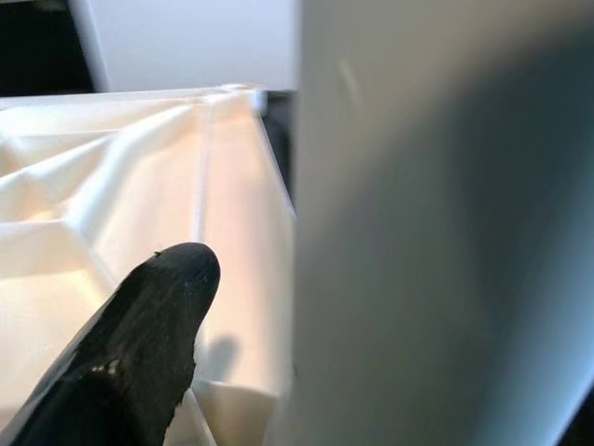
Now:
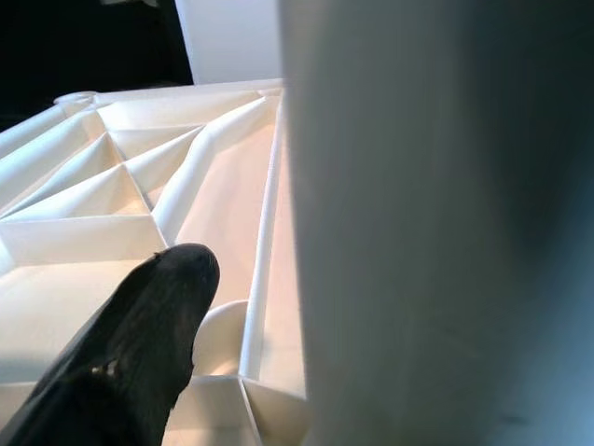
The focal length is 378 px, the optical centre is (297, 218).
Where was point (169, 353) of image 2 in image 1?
on the gripper
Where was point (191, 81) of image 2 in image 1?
[101, 89]
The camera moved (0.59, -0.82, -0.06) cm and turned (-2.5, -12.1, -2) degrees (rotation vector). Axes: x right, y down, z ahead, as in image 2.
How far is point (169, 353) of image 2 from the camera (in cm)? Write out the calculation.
In image 1: it moves with the camera, so can't triangulate
Estimated depth ≈ 6.8 cm
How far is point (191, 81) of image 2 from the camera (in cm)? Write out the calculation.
In image 1: (101, 89)
Lens distortion: small
Without the rotation = (101, 89) rotated by (2.5, 12.1, 2) degrees = (196, 76)
Disparity in x = 196 - 191 = 5 px, too small to triangulate
Estimated depth ≈ 67.7 cm
